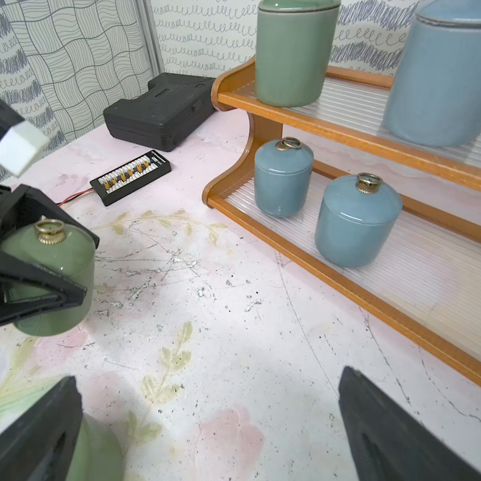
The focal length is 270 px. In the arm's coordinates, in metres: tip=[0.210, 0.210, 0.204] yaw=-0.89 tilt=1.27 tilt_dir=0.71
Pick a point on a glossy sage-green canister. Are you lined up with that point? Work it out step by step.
Glossy sage-green canister: pixel (296, 24)
Where the gripper would land, going straight down: (231, 474)
Error right in the picture ≈ 0.085 m
Error up in the picture ≈ 0.273 m
Picture right, in the arm's axes = (cos(yaw), sin(yaw)) = (cos(-0.89), sin(-0.89)) = (0.629, -0.777)
Picture up, in the arm's axes = (-sin(yaw), cos(yaw)) = (0.777, 0.629)
Move = error right × picture right + error up × picture up = 0.085 × (0.629, -0.777) + 0.273 × (0.777, 0.629) = (0.266, 0.106) m
Target = tip + move = (0.210, 0.210) + (0.266, 0.106) = (0.476, 0.316) m
Length of the move = √(0.266² + 0.106²) = 0.286 m
Lined up (within 0.02 m)? 0.286 ≥ 0.02, so no
